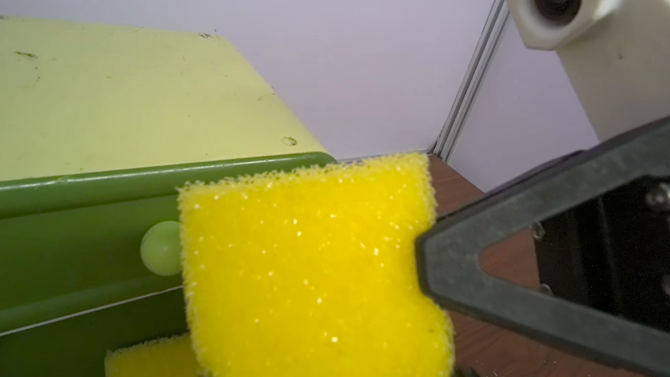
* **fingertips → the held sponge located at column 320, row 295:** 3.1 cm
